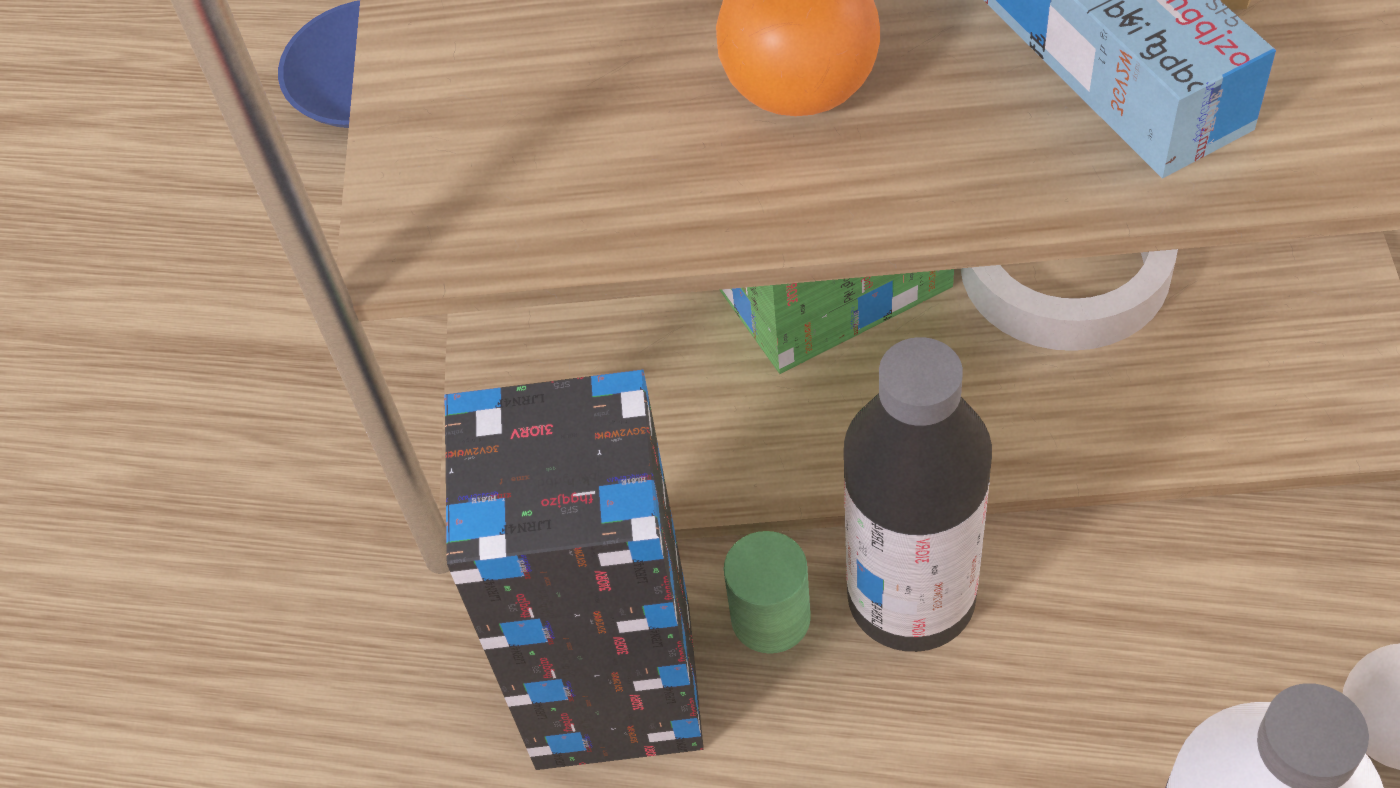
How far apart are the box @ x=573, y=566 and the cylinder @ x=768, y=591 in real space, point to point (cm)? Leave out the unit.
Answer: 15.0
What depth does the camera see the cylinder @ x=768, y=591 at (cm)? Leave out the unit.
Answer: 71.8
closest to cam between the surface at x=956, y=274 and the bottle @ x=915, y=500?
Answer: bottle @ x=915, y=500
How much further from the camera does the surface at x=116, y=421 appear to be than the surface at x=643, y=611 (cm)? Leave out the unit.
Answer: 23.2
Length of the straight line joining the surface at x=116, y=421 and the bottle @ x=915, y=500 (cm)? Leave out the unit.
Answer: 42.5
How far is the box @ x=573, y=566 from where the picture was taken (cm)? Leave out the unit.
Answer: 58.8
